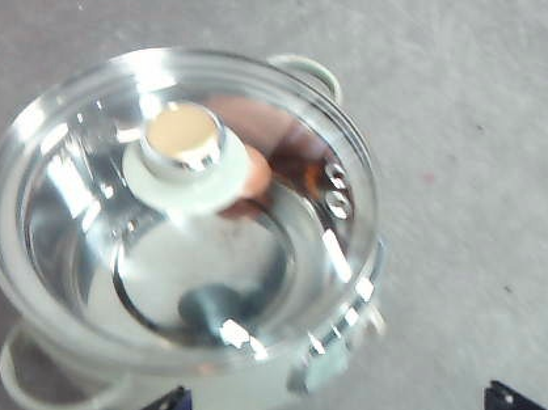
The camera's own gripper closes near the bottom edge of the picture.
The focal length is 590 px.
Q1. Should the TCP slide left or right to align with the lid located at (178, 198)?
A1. Left

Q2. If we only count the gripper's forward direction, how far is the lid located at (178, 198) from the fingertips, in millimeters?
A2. 215 millimeters

